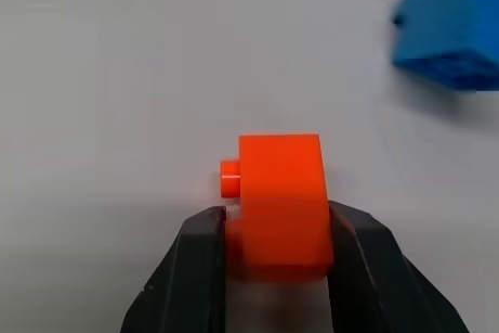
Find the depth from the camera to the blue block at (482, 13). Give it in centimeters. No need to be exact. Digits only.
10
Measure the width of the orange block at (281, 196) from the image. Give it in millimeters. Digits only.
18
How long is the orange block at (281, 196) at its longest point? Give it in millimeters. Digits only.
32
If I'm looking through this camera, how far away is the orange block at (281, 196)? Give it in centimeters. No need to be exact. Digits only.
9
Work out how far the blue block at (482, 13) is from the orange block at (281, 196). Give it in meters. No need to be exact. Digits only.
0.07
